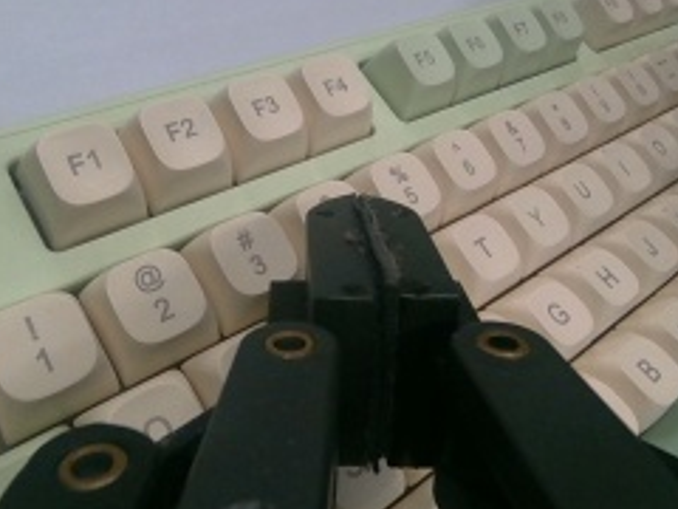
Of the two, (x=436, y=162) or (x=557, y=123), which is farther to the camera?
(x=557, y=123)

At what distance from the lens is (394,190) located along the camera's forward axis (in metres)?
0.125

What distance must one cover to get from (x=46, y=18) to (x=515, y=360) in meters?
0.163

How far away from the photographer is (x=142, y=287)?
9.5cm

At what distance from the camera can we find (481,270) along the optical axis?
126 mm

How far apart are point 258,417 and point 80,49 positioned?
144 millimetres

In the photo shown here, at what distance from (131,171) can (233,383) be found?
5.4 centimetres

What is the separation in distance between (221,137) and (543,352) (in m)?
0.070

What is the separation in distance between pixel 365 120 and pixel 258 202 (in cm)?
3.3

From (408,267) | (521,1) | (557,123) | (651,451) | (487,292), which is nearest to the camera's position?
(651,451)

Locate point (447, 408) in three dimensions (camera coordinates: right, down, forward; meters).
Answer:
(0.013, 0.018, 0.075)

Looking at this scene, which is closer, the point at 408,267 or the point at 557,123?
the point at 408,267

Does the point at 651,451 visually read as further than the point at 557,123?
No

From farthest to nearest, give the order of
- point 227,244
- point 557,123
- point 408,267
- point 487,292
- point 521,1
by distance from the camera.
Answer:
point 521,1 > point 557,123 > point 487,292 > point 227,244 > point 408,267

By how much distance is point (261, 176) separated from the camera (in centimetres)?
12.4

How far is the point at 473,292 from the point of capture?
124 millimetres

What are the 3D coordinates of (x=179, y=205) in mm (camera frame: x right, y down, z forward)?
(-30, -9, 114)

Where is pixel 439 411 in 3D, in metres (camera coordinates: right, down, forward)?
(0.012, 0.019, 0.078)

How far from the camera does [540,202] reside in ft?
0.468

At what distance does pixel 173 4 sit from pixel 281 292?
0.138m

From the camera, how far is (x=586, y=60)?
7.43 inches

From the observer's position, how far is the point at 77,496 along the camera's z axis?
5.3cm

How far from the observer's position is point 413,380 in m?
0.079
